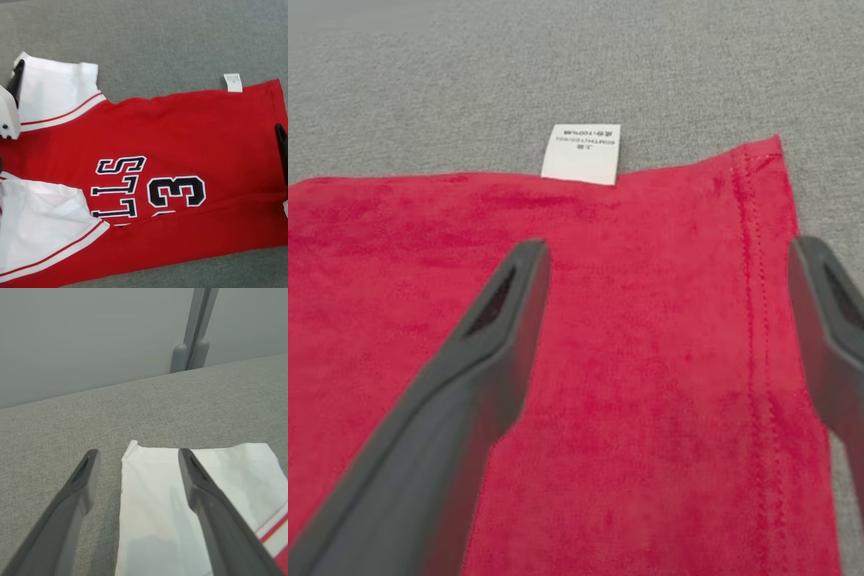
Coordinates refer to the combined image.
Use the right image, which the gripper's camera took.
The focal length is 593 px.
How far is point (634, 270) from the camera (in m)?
0.185
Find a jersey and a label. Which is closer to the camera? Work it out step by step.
Jersey: pixel (311, 324), depth ≈ 18.9 cm
Label: pixel (582, 155), depth ≈ 21.1 cm
Compare the depths: 18.9 < 21.1
Closer: jersey
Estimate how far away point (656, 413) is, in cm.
15.4
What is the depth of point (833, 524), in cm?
13.2
